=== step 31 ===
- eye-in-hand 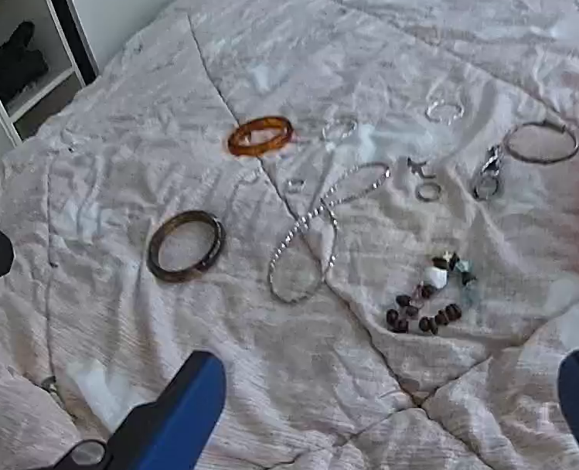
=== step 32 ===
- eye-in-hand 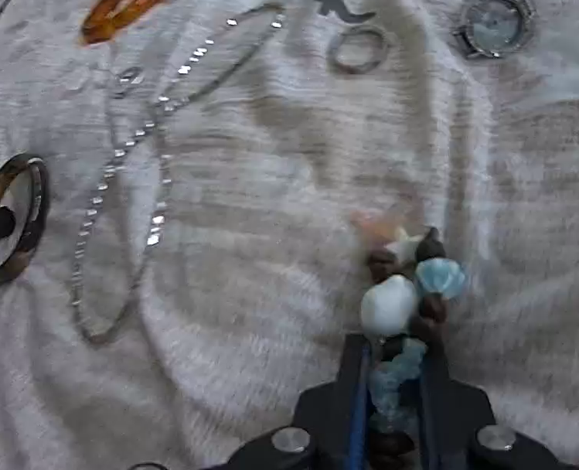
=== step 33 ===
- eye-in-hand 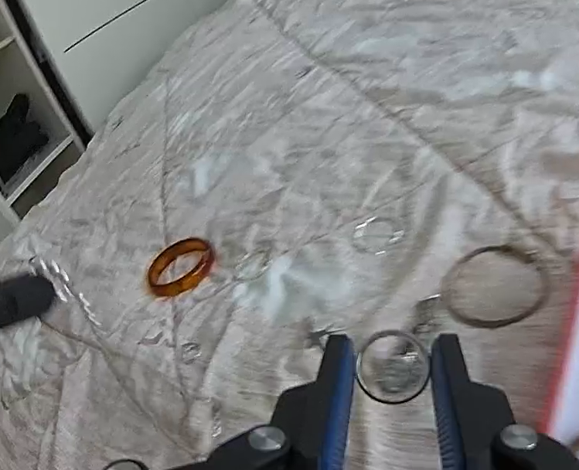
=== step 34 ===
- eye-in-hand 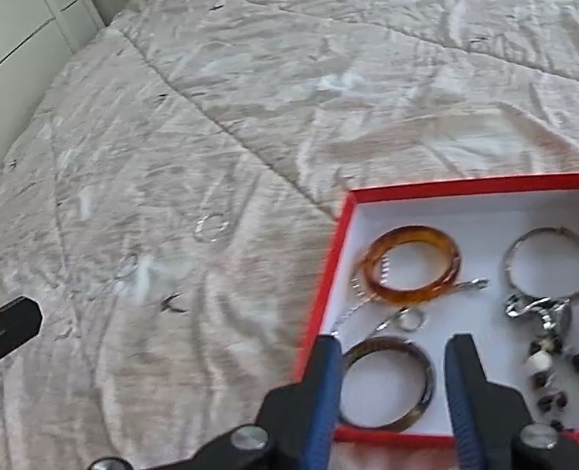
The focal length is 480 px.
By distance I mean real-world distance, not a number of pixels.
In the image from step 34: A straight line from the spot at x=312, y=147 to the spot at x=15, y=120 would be 138 cm long.
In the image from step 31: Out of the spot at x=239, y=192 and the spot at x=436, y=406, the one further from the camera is the spot at x=239, y=192.
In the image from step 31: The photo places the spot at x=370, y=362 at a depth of 29 cm.
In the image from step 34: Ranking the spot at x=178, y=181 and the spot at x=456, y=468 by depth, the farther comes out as the spot at x=178, y=181.
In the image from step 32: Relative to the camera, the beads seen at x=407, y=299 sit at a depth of 11 cm.
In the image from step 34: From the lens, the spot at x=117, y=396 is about 40 cm away.
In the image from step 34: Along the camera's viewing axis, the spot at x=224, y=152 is 59 cm out.
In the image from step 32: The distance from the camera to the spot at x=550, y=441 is 8 cm.
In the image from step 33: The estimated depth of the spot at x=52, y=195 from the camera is 93 cm.
